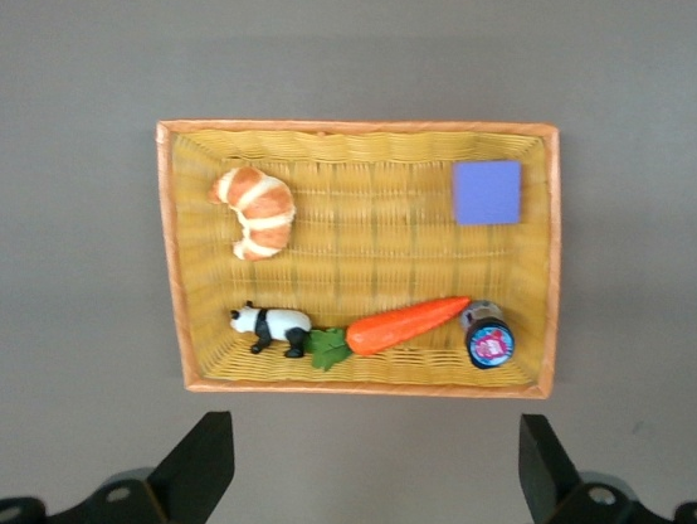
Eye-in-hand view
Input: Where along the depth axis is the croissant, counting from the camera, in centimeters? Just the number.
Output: 49.8
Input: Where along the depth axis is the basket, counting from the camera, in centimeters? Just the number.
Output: 55.2
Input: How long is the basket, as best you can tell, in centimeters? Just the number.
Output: 39.9
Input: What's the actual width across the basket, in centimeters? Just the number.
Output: 27.7
